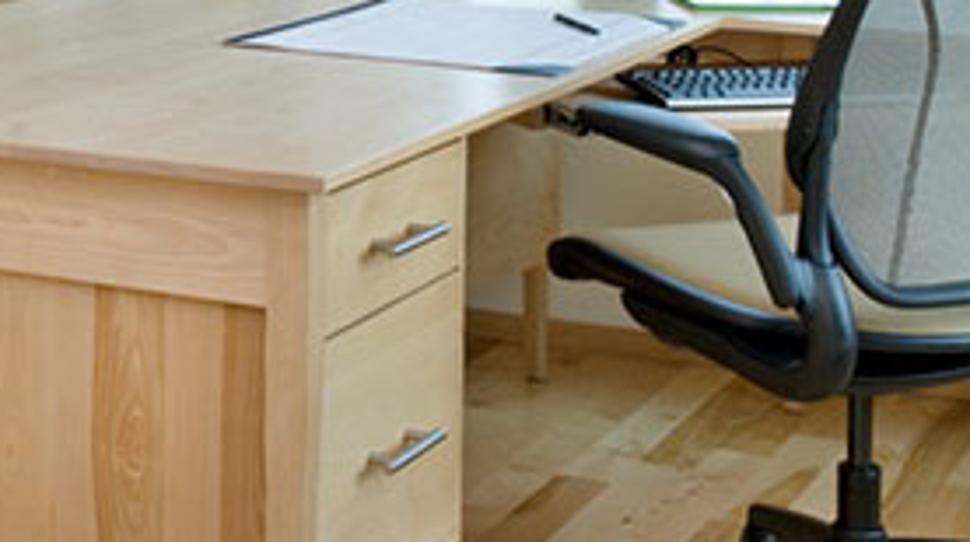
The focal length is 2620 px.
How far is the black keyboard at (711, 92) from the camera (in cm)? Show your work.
Edge pixels: (622, 84), (800, 84)
Actual span ≈ 25.0 cm
Span in the image = 800 - 622 = 178 px
Distance = focal length · actual span / span in the image = 2620 · 25.0 / 178 = 368.0 cm
